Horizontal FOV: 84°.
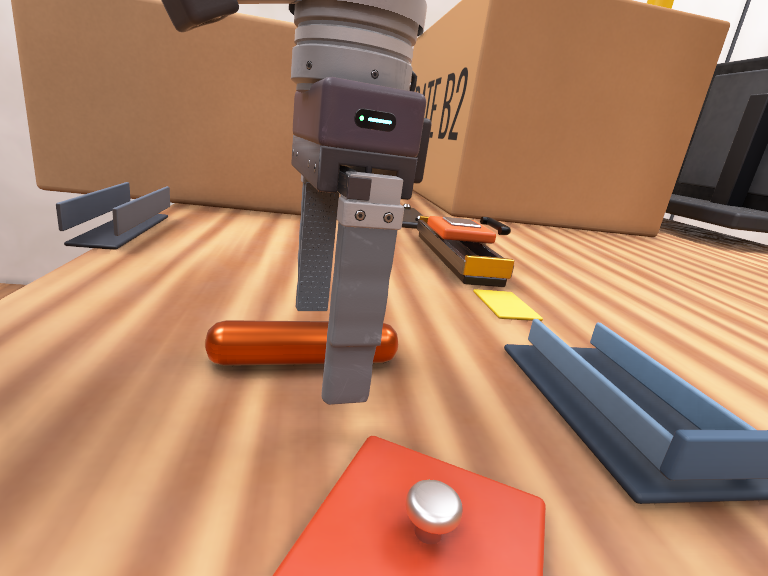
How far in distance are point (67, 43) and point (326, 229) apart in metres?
0.609

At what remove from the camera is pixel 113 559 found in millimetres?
153

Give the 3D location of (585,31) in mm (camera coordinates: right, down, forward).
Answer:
(415, -528, 882)

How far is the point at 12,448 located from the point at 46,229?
7.963ft

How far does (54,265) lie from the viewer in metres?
2.151

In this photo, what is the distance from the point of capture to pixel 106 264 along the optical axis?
1.385 feet

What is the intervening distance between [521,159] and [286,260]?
0.665 meters

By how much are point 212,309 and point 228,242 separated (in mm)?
215

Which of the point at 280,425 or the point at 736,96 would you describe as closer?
the point at 280,425

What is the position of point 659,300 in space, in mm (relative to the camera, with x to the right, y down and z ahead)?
(356, 16, 554)

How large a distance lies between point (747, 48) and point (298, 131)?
2.408 m

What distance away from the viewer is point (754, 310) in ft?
1.863

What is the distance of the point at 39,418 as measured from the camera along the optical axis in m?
0.213

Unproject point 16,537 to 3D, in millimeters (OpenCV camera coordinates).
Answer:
(-134, 91, 156)

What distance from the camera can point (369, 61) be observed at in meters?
0.202

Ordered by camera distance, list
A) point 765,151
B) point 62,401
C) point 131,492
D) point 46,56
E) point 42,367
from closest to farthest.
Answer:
point 131,492, point 62,401, point 42,367, point 46,56, point 765,151

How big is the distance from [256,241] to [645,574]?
20.29 inches

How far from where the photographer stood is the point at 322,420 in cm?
24.0

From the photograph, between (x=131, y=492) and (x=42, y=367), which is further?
(x=42, y=367)

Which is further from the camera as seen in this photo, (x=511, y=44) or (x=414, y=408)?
(x=511, y=44)

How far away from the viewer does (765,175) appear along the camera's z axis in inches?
48.50

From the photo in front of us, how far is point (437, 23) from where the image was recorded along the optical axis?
1.199 meters

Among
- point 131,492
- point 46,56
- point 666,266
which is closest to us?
point 131,492
